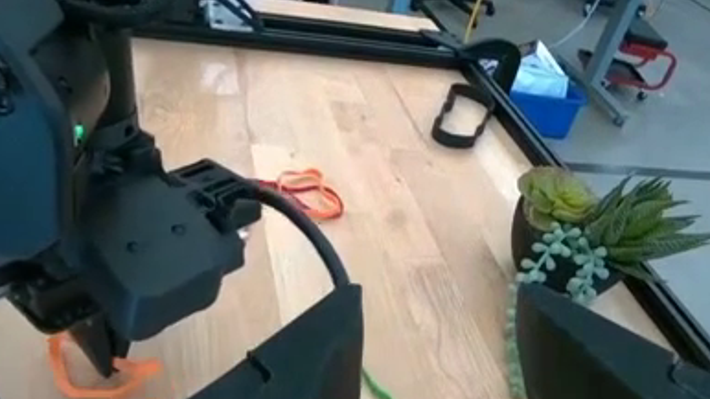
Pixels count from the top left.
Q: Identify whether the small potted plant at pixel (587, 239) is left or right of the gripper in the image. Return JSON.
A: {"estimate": "right"}
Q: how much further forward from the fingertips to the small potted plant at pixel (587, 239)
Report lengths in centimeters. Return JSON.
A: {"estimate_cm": 29.3}
